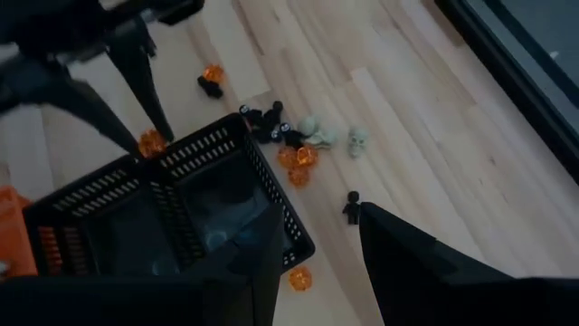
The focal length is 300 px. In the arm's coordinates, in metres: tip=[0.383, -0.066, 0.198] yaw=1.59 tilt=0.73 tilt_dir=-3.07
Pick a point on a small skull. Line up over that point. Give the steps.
Small skull: pixel (358, 135)
Spot straight below the gripper: (312, 250)
Gap right in the image ≈ 0.054 m
Gap up in the image ≈ 0.125 m
Image right, in the arm's axes = (cos(yaw), sin(yaw)) = (cos(1.59), sin(1.59)) = (-0.019, 1.000)
Image up, in the arm's axes = (-sin(yaw), cos(yaw)) = (-1.000, -0.019)
Move = gap right · image right + gap up · image up = 0.054 · (-0.019, 1.000) + 0.125 · (-1.000, -0.019) = (-0.126, 0.052) m
Goal = tip + move = (0.383, -0.066) + (-0.126, 0.052) = (0.257, -0.014) m
Length of the move = √((-0.126)² + 0.052²) = 0.136 m
Lined up to begin with (within 0.02 m)? 0.136 ≥ 0.02, so no
